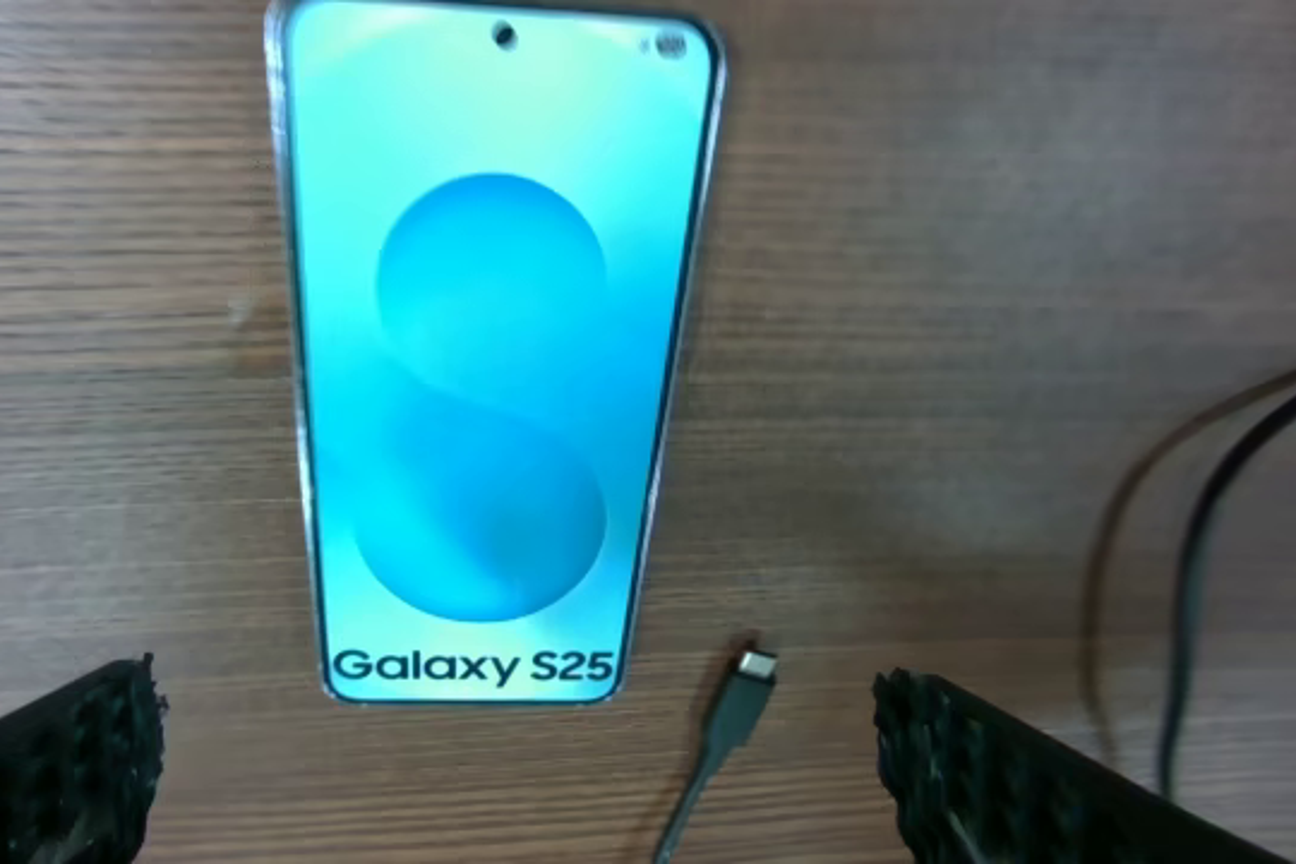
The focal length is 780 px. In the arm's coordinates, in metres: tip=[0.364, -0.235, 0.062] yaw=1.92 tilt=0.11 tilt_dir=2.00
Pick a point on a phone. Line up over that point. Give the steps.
Phone: at (495, 130)
Where the gripper would land: (497, 459)
Offset right in the picture ~ 0.000 m
Offset up in the picture ~ 0.062 m
Picture right, in the arm's axes = (cos(yaw), sin(yaw)) = (cos(1.92), sin(1.92)) = (-0.342, 0.940)
Picture up, in the arm's axes = (-sin(yaw), cos(yaw)) = (-0.940, -0.342)
Move = offset right * picture right + offset up * picture up = 0.000 * (-0.342, 0.940) + 0.062 * (-0.940, -0.342) = (-0.058, -0.021) m
Target = tip + move = (0.364, -0.235) + (-0.058, -0.021) = (0.306, -0.256) m
Length of the move = sqrt((-0.058)**2 + (-0.021)**2) = 0.062 m
Already lined up (within 0.02 m)? 0.062 >= 0.02, so no
